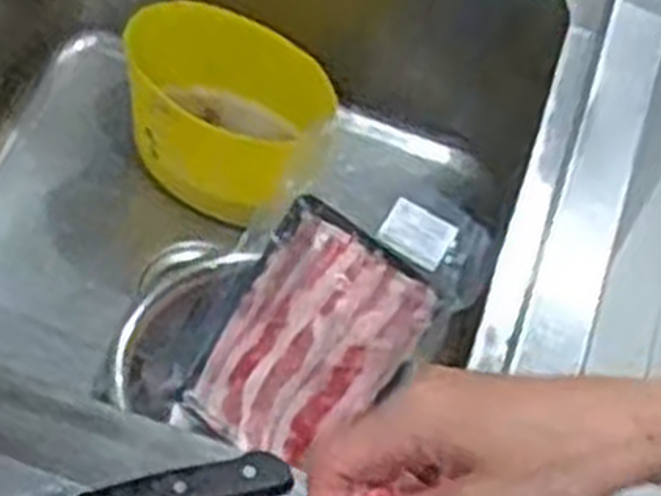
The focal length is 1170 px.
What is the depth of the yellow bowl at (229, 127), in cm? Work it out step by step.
Edge pixels: (124, 29), (306, 157)
Real size ≈ 20.8 cm
Size in the image = √((306 − 124)² + (157 − 29)²) = 223 px
Distance from the camera = focal length × real size / size in the image = 1170 × 20.8 / 223 = 109.1 cm
